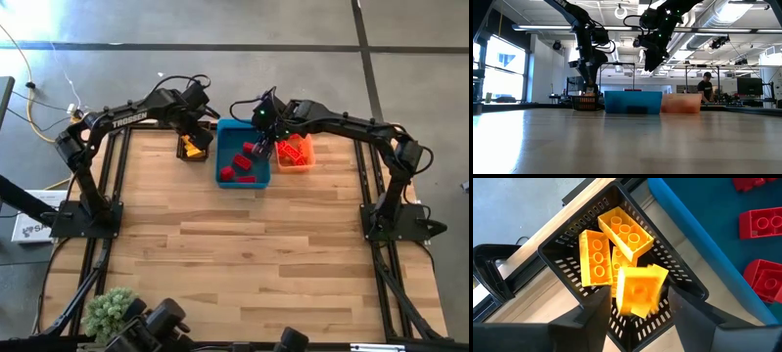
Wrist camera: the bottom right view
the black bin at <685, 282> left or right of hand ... Right.
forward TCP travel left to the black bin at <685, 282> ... 2.8 inches.
